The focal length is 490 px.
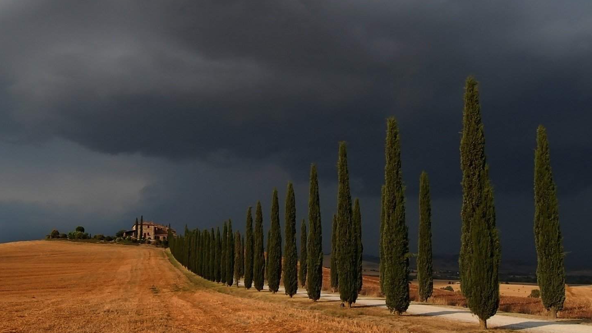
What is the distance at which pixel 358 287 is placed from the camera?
31.8m

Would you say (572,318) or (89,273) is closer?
(572,318)

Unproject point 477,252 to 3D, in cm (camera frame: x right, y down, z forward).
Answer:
(687, 324, 1828)

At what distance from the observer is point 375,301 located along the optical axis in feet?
106

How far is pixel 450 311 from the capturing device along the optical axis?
2542 cm

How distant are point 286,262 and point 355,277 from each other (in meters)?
10.9

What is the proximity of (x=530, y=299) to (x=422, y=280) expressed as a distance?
10.0 m

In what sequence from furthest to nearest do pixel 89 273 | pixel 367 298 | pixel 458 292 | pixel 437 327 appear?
pixel 89 273, pixel 458 292, pixel 367 298, pixel 437 327

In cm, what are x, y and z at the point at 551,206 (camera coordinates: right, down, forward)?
(1264, 201, 2372)

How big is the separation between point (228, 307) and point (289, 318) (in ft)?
26.7

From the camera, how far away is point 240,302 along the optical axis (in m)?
31.0

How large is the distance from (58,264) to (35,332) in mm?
65731

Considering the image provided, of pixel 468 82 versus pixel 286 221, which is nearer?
pixel 468 82

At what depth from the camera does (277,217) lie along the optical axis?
4189 centimetres

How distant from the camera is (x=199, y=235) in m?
72.3

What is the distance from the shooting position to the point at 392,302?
23.5 meters

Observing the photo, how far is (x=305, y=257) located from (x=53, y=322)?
22.4m

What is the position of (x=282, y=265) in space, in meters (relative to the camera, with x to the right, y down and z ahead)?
(-1.23, 9.12, 46.06)

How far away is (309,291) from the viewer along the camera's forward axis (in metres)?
32.3

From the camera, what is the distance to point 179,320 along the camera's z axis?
22.5m

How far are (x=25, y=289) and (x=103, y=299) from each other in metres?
16.8

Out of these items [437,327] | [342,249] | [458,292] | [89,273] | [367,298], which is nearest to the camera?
[437,327]

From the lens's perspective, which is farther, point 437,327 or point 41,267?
point 41,267
